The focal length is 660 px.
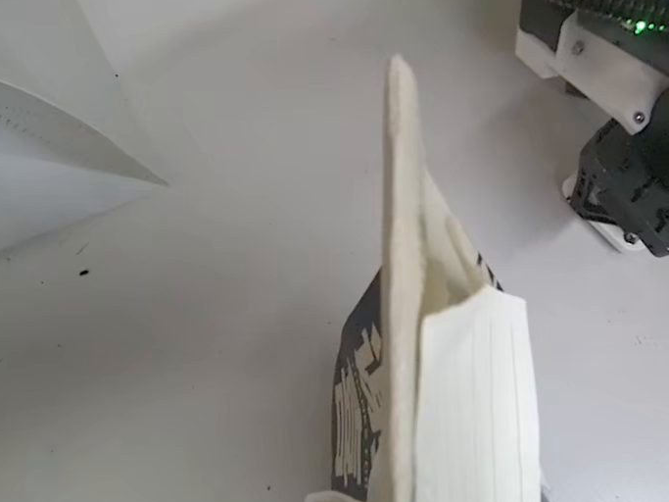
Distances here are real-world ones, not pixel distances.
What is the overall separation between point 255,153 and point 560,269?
209 mm

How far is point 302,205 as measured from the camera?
16.35 inches

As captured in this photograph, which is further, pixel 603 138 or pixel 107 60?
pixel 107 60

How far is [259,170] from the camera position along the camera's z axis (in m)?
0.420

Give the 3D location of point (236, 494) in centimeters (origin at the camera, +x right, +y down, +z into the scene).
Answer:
(-4.9, 12.1, 35.7)

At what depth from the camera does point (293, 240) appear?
16.01 inches

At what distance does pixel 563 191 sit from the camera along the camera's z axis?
0.431m

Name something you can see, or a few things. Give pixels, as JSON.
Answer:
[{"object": "cream receipt", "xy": [397, 285]}]

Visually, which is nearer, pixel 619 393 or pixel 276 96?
pixel 619 393

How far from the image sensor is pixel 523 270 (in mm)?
412

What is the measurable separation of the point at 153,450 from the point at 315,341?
0.102 m

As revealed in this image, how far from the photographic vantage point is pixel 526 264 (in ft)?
1.357

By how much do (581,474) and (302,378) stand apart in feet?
0.560

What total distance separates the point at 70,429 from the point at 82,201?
120 millimetres

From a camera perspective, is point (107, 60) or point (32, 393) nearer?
point (32, 393)

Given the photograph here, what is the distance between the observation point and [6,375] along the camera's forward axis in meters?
0.370

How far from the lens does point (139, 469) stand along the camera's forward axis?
358 mm

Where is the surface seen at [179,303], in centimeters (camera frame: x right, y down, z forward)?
(-8.6, 2.8, 38.9)
